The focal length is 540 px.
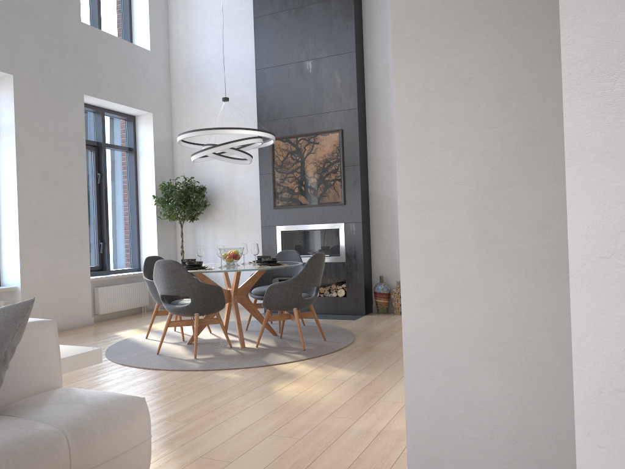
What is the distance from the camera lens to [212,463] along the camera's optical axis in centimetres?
255

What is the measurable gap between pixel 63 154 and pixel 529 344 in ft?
20.7

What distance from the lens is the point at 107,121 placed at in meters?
8.02

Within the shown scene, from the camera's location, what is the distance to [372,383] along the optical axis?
3.83m

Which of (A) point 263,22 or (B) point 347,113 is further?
(A) point 263,22

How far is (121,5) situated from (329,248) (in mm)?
5036

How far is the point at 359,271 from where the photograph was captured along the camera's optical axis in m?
7.00

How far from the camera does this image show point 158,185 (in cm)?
829

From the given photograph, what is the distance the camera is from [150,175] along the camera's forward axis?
8.26 m

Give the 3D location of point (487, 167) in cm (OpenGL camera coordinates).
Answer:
(65, 25, -203)

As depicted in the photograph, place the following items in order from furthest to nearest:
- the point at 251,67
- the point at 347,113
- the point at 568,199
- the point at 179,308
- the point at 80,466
the point at 251,67 → the point at 347,113 → the point at 179,308 → the point at 80,466 → the point at 568,199

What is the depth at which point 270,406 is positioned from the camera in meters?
3.39

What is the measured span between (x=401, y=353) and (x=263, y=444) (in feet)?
7.21

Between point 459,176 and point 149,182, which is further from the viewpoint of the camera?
point 149,182

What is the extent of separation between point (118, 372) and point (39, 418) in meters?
2.50

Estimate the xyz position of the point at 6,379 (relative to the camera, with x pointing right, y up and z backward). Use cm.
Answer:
(-127, -60, -225)

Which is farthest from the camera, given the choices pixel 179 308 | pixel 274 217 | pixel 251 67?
pixel 251 67

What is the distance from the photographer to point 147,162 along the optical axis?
326 inches

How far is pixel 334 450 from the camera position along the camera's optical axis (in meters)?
2.66

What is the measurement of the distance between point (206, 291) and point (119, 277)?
129 inches

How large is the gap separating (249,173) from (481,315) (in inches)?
249

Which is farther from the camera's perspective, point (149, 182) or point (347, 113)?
point (149, 182)

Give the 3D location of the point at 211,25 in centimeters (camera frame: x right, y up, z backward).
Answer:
(-155, 319, -829)
